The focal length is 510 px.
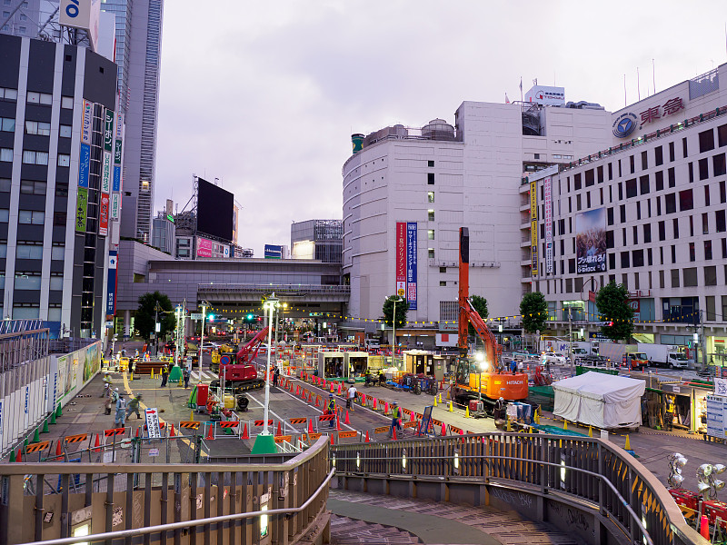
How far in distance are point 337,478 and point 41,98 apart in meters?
61.3

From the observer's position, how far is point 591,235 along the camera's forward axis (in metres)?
76.8

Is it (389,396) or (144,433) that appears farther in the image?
(389,396)

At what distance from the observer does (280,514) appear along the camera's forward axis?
6.12 metres

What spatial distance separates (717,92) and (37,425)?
82.6 metres

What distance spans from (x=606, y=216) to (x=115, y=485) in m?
80.0

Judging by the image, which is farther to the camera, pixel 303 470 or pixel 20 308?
pixel 20 308

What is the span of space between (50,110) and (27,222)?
1331 cm

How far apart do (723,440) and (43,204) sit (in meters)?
65.5

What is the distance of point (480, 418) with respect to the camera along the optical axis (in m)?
29.6

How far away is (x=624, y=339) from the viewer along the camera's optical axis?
6300 cm

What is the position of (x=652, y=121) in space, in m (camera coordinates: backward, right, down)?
(-76.31, 43.00, -22.48)

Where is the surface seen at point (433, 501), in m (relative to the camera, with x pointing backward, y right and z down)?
(-12.25, 1.66, 5.47)

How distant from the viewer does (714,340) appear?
192ft

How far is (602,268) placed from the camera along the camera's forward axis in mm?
74875

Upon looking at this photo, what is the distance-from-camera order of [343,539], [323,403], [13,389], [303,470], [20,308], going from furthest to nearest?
[20,308] > [323,403] > [13,389] > [343,539] > [303,470]

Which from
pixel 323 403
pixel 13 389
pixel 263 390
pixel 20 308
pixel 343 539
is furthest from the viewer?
pixel 20 308

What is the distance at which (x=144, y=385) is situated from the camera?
133 ft

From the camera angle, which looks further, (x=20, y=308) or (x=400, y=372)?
(x=20, y=308)

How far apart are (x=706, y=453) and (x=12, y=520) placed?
82.6ft

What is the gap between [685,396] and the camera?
1026 inches

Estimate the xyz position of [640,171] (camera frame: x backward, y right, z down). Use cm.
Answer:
(-6925, 3731, -1366)

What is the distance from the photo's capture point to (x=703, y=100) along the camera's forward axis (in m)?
69.9
